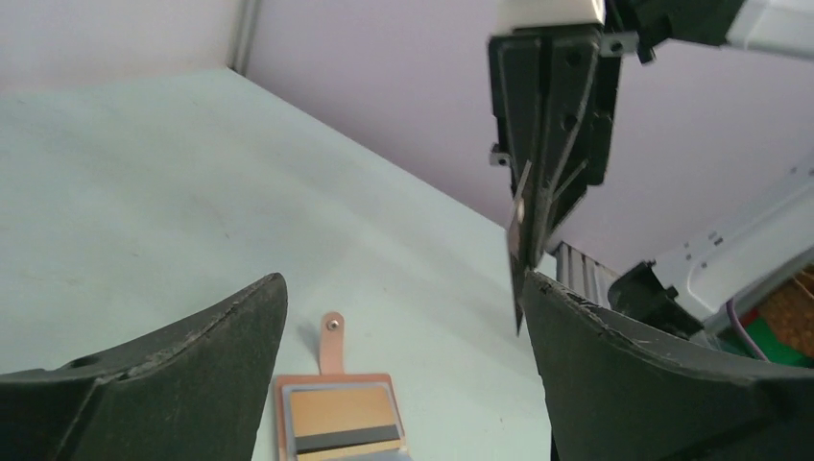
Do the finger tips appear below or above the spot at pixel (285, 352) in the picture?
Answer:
above
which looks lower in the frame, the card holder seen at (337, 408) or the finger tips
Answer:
the card holder seen at (337, 408)
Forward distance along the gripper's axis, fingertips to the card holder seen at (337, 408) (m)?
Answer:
0.019
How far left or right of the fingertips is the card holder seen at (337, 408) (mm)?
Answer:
56 left
